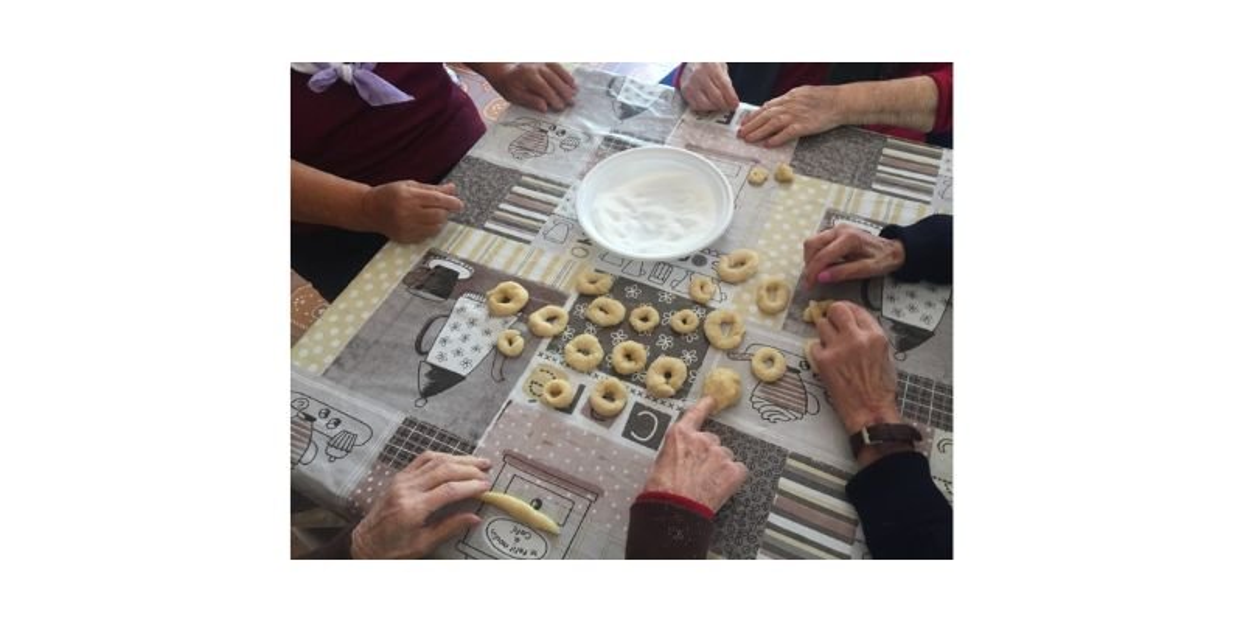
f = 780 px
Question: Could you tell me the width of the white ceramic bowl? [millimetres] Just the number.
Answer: 215

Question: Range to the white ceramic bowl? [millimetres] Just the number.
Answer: 1094

